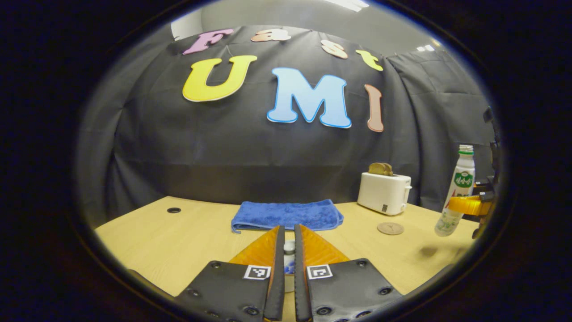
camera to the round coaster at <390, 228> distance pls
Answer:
Around 30.5 cm
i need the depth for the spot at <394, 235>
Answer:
Around 26.9 cm
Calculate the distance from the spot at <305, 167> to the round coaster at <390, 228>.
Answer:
Around 40.1 cm
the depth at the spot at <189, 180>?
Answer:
Around 49.3 cm
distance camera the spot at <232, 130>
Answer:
Around 49.8 cm
